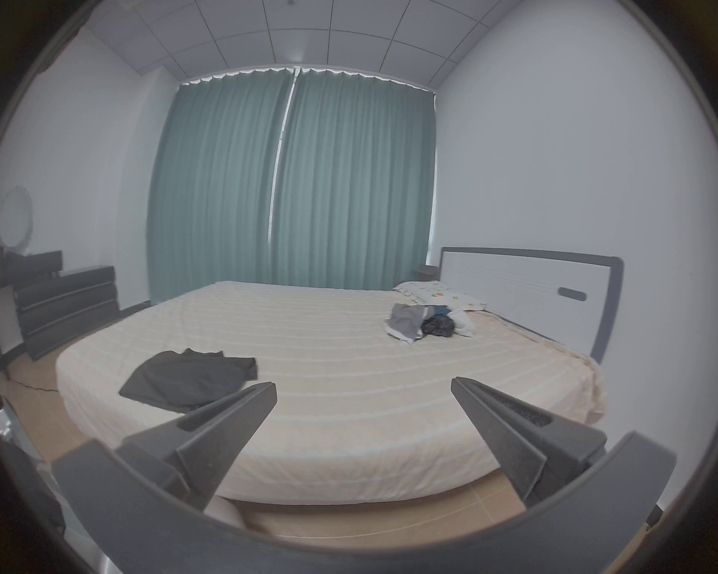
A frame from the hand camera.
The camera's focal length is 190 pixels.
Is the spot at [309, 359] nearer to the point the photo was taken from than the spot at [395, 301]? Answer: yes
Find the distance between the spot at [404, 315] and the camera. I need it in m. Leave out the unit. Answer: 0.798
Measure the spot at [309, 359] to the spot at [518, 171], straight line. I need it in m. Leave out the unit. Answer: 1.532
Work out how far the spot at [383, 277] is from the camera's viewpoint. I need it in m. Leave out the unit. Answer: 2.096
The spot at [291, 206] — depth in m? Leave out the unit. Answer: 1.787
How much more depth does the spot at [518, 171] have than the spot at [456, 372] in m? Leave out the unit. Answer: 0.362
